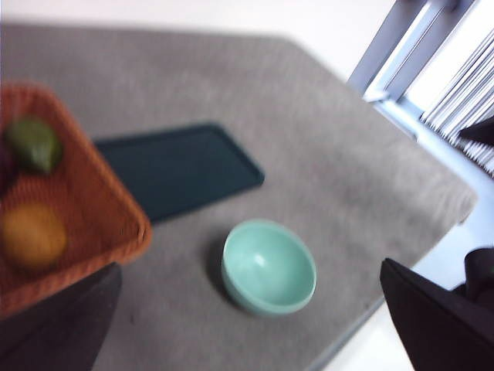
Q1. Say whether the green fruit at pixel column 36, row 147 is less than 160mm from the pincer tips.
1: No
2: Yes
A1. 1

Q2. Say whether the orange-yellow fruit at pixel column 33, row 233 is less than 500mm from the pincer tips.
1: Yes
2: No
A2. 1

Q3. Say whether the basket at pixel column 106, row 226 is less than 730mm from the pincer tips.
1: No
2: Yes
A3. 2

